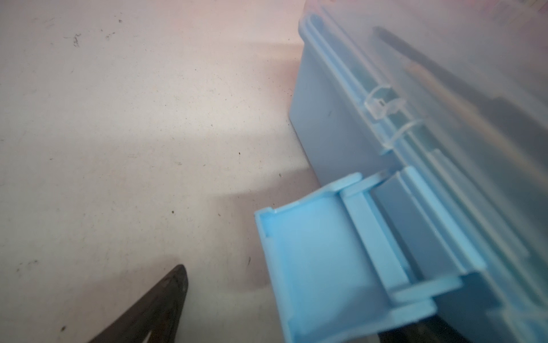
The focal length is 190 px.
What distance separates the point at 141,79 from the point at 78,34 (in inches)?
3.57

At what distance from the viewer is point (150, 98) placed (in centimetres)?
15.9

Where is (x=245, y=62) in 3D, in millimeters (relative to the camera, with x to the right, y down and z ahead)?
(-33, -109, 211)

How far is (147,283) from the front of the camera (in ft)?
0.31

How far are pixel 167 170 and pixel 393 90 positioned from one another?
0.13 metres

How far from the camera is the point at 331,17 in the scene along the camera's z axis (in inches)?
4.13

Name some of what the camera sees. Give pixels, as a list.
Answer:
- light-blue latch [311,267]

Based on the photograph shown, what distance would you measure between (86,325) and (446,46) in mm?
176

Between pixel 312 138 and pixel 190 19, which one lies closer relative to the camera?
pixel 312 138

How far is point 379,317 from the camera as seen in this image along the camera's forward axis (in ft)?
0.19

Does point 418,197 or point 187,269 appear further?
point 187,269

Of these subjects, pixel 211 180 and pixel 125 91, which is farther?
pixel 125 91

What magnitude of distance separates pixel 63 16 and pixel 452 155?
13.46 inches

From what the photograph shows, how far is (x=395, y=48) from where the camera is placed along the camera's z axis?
7.8 centimetres

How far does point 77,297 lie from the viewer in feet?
0.29

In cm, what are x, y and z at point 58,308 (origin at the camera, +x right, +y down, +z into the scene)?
(-9.7, 5.9, 8.6)

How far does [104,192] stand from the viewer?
0.377 ft

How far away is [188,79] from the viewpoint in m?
0.18
